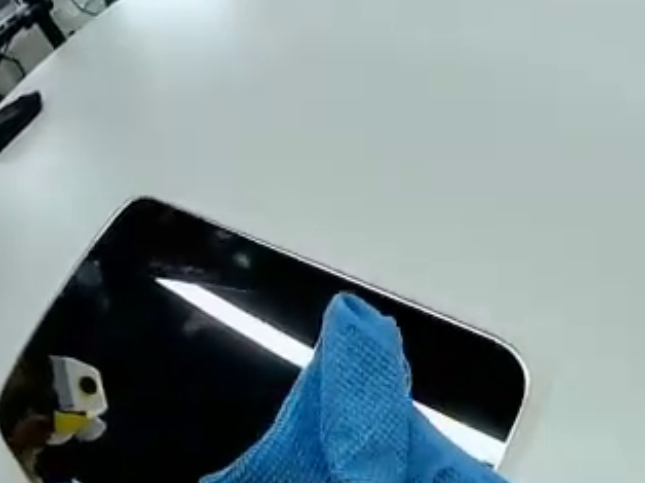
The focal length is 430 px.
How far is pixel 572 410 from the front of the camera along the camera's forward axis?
11.8cm

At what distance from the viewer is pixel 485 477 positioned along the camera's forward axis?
0.316ft

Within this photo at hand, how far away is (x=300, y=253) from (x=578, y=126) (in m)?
0.159

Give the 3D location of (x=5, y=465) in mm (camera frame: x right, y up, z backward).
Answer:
(-174, -110, -161)

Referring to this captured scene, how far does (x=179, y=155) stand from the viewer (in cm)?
25.9

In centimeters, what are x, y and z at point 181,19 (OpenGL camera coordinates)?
(-16.6, 26.4, -44.1)

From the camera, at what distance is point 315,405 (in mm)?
106

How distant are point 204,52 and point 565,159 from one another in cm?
30.7

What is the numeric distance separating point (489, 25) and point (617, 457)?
288mm

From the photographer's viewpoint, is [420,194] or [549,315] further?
[420,194]

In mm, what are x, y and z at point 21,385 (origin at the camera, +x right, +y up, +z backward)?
(-166, -71, -184)

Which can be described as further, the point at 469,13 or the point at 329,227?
the point at 469,13

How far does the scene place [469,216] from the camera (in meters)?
0.176

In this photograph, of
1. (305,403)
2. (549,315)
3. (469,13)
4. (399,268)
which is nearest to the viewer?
(305,403)

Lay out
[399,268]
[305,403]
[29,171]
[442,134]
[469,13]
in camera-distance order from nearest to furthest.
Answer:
1. [305,403]
2. [399,268]
3. [442,134]
4. [469,13]
5. [29,171]

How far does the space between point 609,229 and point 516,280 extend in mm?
52

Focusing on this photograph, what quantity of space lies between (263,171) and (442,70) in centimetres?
12.6

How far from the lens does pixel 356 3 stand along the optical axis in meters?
0.340

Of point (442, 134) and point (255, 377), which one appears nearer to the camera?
point (255, 377)

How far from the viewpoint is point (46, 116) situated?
1.345ft

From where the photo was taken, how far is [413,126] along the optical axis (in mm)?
218

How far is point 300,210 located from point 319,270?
0.039 m

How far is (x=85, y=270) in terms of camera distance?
21.6 centimetres
